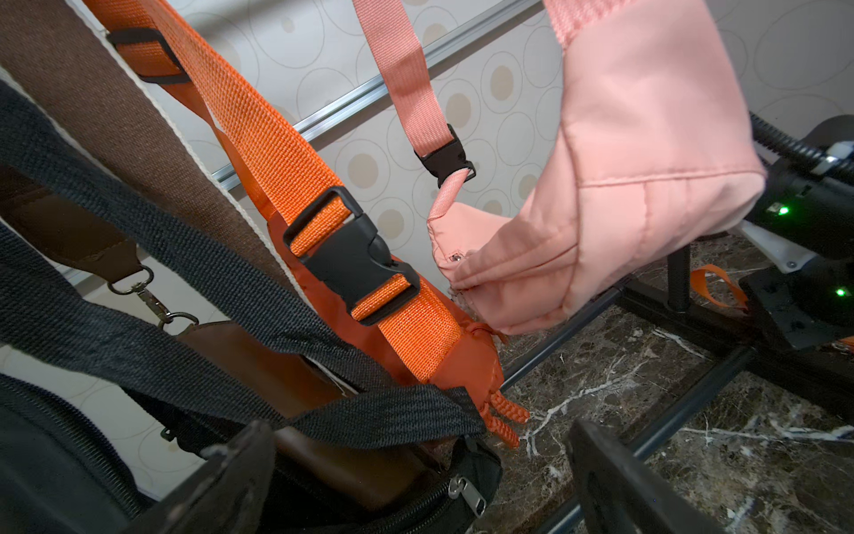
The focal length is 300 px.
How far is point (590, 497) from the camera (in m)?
0.084
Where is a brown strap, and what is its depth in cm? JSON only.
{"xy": [122, 119], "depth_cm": 12.0}
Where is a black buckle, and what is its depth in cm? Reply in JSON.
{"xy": [351, 262], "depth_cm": 14.1}
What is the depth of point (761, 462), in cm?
28.7
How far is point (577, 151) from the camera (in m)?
0.099
